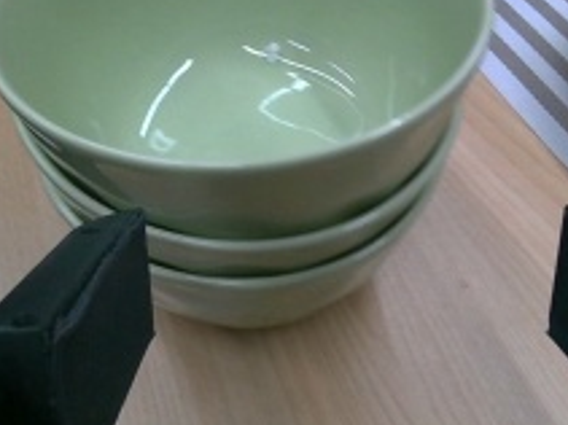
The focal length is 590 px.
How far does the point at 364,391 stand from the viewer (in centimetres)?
19.0

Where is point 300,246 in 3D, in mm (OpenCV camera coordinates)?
(4, 8, 132)

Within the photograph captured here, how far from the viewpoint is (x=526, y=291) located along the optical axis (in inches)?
8.38

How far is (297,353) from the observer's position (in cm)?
19.8

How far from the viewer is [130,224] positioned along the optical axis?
89 mm

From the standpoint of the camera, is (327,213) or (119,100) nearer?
(327,213)

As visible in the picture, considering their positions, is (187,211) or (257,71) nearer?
(187,211)

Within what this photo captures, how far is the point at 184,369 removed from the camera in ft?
0.636

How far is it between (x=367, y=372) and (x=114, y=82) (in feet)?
0.422

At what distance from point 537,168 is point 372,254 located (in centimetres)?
13.5

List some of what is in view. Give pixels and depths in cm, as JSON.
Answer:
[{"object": "stacked green bowls", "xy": [246, 108], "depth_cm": 21.9}]

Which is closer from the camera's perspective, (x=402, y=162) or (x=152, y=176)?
(x=152, y=176)

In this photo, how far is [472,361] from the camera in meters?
0.197

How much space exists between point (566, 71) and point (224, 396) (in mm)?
231

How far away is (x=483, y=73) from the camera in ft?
0.943

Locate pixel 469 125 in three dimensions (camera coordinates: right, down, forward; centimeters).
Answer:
(8.5, -4.0, 26.5)

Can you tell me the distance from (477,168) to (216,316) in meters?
0.140

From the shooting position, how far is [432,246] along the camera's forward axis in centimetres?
22.5
